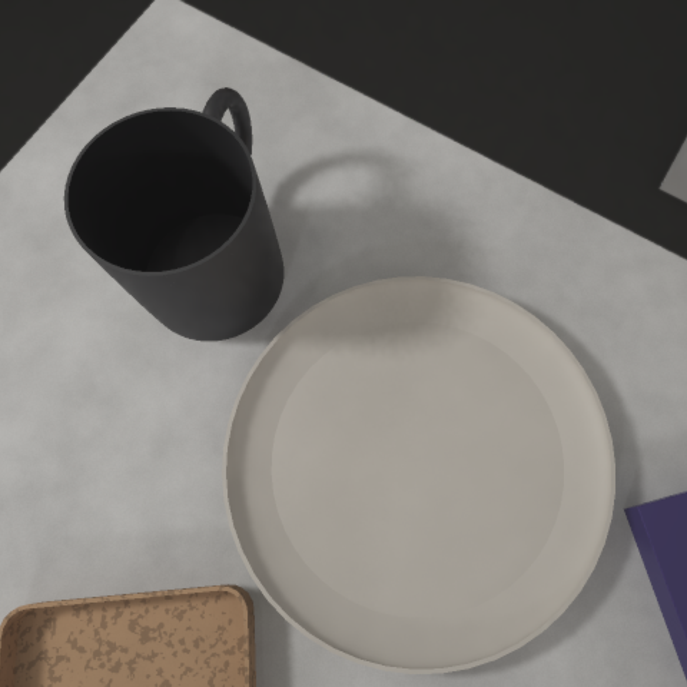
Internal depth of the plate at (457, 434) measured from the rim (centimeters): 1 centimeter
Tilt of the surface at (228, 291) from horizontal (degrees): 89°
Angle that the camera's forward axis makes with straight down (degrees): 18°
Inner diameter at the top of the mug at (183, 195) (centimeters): 8 centimeters
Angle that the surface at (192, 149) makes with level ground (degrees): 90°
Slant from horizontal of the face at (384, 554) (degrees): 0°
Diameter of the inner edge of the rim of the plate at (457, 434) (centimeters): 20 centimeters
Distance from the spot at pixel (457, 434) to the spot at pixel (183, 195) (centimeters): 21 centimeters
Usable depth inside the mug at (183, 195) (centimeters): 10 centimeters
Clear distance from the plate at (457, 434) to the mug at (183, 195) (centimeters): 2 centimeters
